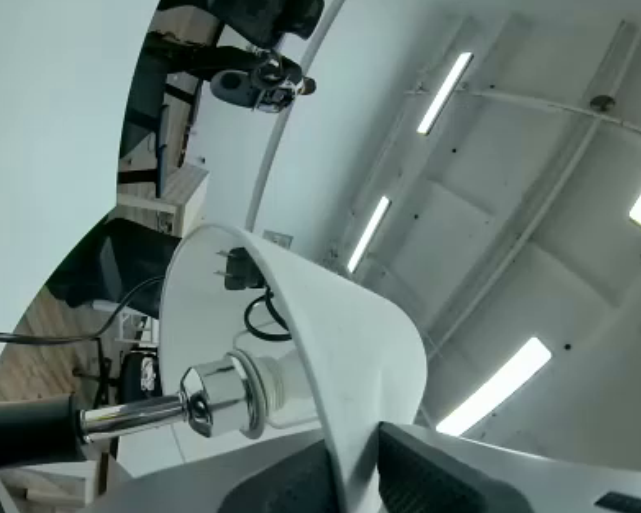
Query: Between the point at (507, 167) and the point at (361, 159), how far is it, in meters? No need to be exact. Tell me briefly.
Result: The 3D distance between the point at (361, 159) and the point at (507, 167) comes to 2.40 meters.
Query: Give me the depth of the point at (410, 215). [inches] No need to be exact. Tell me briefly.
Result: In camera coordinates, the point at (410, 215) has a depth of 144 inches.
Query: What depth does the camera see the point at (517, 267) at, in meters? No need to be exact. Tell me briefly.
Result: Along the camera's viewing axis, the point at (517, 267) is 2.06 meters out.
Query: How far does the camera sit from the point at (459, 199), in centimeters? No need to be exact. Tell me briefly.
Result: The estimated depth of the point at (459, 199) from the camera is 283 centimeters.
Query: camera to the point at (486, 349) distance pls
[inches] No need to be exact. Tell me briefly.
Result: In this image, the depth of the point at (486, 349) is roughly 86 inches.
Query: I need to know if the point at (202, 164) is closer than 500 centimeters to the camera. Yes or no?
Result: Yes.
